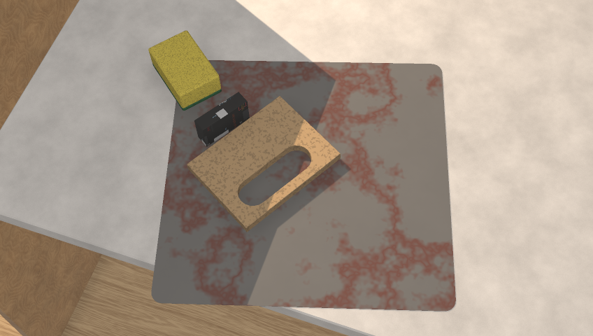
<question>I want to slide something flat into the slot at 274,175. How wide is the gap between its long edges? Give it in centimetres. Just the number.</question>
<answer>4</answer>
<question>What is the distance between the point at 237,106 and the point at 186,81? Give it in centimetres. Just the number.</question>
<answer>9</answer>
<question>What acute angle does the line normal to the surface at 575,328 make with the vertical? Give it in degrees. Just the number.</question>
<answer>0</answer>
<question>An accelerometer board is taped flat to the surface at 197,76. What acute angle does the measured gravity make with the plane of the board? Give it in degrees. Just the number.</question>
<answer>90</answer>
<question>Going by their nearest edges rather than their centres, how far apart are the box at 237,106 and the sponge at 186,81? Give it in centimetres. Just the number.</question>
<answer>4</answer>
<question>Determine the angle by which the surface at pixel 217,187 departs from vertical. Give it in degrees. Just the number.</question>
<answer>90</answer>
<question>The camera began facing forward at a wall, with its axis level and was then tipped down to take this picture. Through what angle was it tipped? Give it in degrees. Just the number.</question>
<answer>61</answer>
